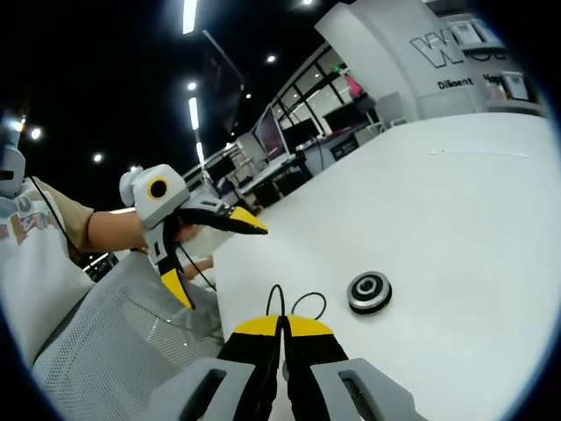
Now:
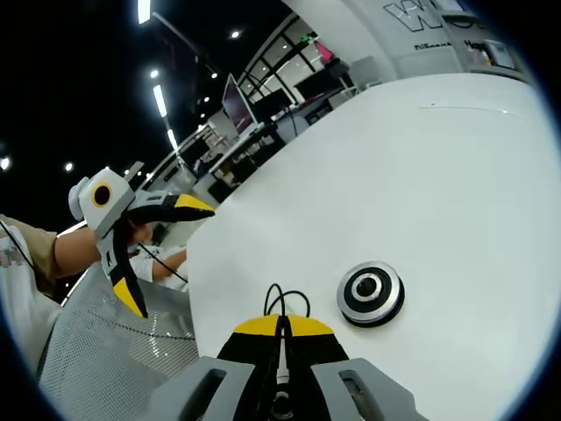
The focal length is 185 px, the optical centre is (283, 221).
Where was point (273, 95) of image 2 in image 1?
[302, 124]
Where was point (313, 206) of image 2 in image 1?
[333, 233]
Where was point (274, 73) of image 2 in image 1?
[305, 101]
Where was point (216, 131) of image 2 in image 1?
[243, 151]
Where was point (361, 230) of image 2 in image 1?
[368, 253]
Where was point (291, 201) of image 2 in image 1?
[316, 227]
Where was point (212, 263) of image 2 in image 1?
[241, 271]
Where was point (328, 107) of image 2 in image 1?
[353, 142]
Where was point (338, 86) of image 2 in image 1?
[365, 121]
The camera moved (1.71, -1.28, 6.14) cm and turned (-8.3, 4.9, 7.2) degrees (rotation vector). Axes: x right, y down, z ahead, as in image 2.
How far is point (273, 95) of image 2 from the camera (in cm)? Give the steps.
Match in image 1: (302, 124)
Lens distortion: too large to triangulate
Depth ~ 194.7 cm
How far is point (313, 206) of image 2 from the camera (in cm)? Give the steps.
Match in image 1: (333, 233)
Lens distortion: small
With the camera's turn undone = (333, 233) rotated by (8.3, -4.9, -7.2) degrees = (316, 201)
Parallax in y = 201 - 206 = -5 px, too small to triangulate
Depth ~ 23.7 cm
